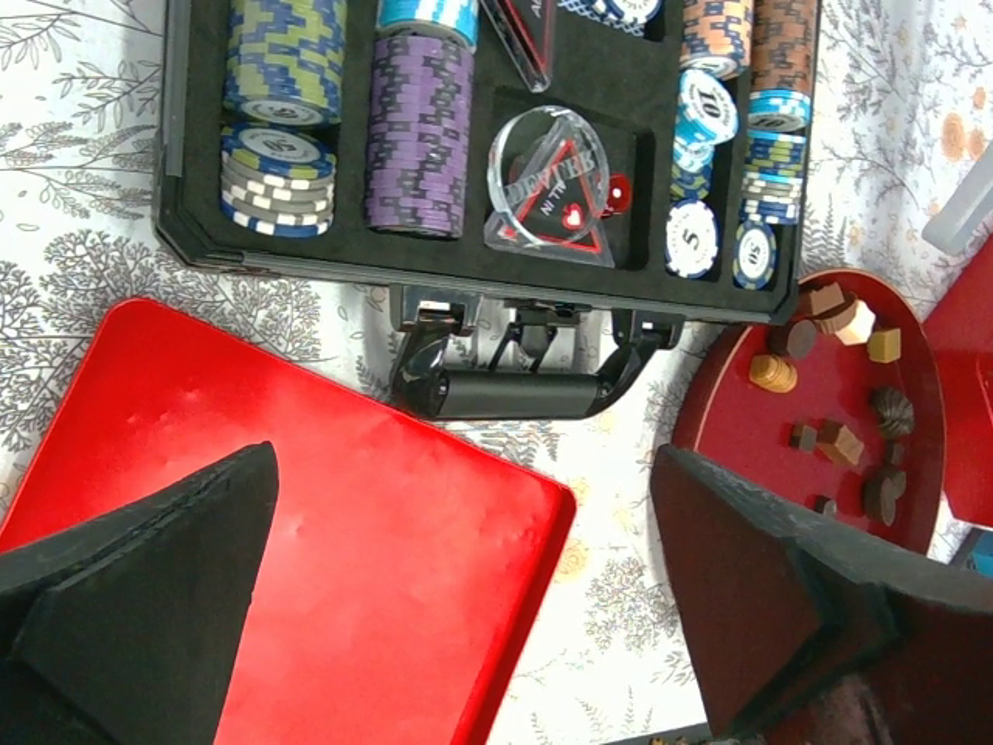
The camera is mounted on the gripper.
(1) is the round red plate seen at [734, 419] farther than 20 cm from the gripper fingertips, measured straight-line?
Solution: yes
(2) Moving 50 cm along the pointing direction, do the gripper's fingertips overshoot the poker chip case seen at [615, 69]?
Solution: yes
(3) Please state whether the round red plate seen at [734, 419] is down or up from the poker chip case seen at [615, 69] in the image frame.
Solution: down
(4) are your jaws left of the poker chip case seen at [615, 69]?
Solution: yes
